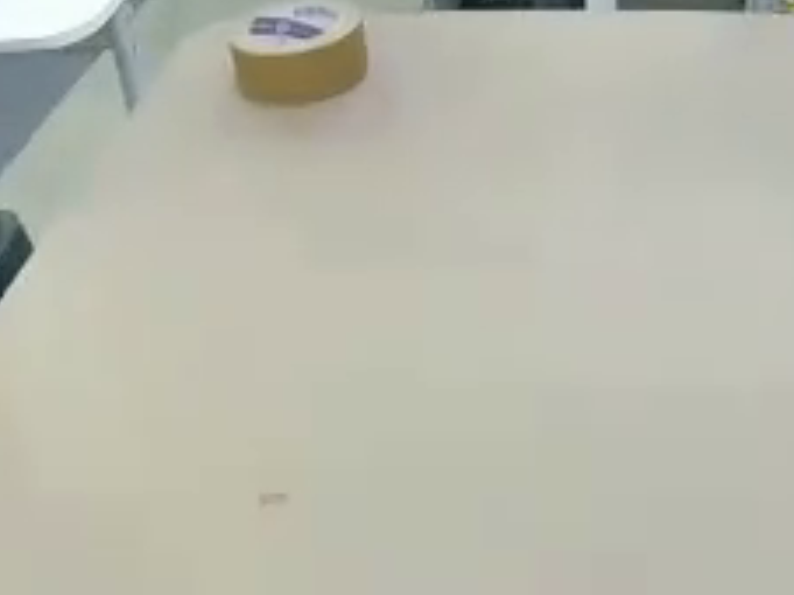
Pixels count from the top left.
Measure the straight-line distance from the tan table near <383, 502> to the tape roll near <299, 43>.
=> About 17.4 inches
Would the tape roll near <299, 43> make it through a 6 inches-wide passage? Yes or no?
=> Yes
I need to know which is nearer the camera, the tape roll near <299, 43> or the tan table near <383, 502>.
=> The tan table
